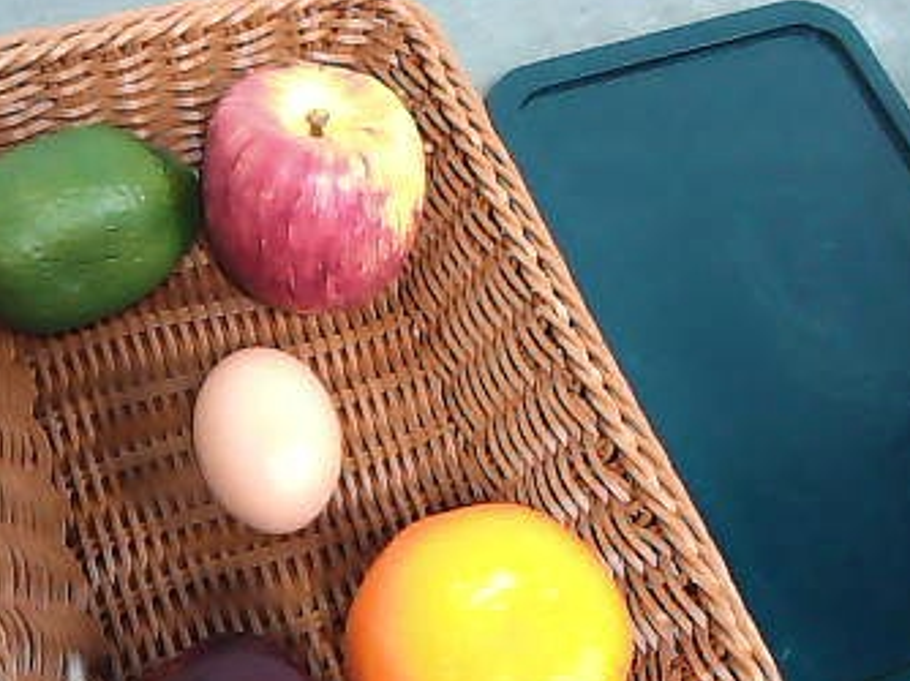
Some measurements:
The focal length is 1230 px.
A bar sliding in from the left side of the image would reach which one last, the egg at (265, 409) or the green lime-like fruit at (77, 219)?
Answer:
the egg
Turn this photo 90° to the right: does the red apple at (314, 170) end up above or below the green lime-like fruit at (77, 219)?
Answer:
below
Sliding the camera sideways to get the egg at (265, 409) out of the shot quickest, which way should it move, right or left?
Answer:
right
